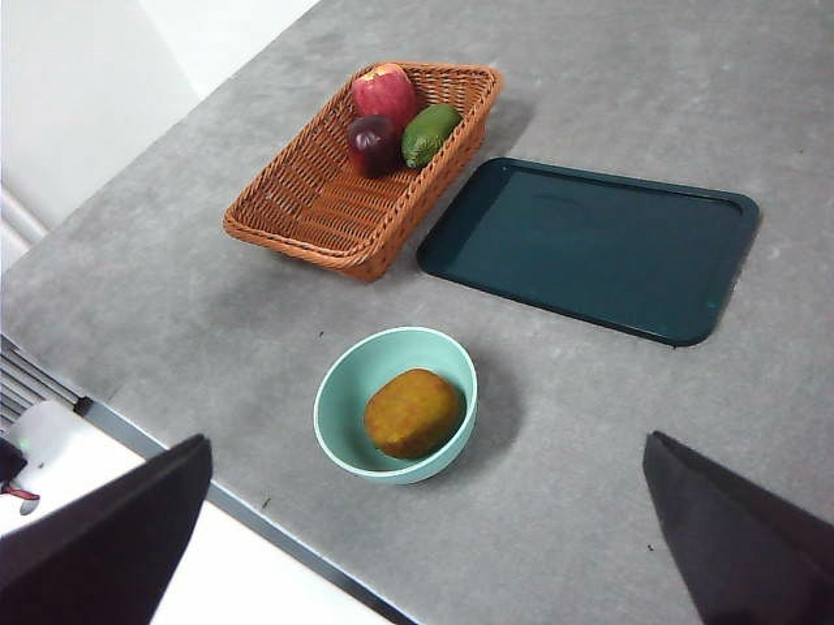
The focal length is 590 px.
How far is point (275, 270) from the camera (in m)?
0.613
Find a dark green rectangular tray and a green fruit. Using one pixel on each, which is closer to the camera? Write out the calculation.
Dark green rectangular tray: at (589, 245), depth: about 51.7 cm
Green fruit: at (430, 133), depth: about 59.1 cm
Depths: 51.7 < 59.1
Closer to the camera: dark green rectangular tray
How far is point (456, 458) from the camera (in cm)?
43.1
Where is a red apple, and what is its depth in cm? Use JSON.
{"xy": [385, 94], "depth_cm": 63.6}
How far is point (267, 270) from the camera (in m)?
0.616
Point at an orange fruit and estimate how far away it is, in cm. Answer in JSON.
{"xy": [413, 414], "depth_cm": 40.9}
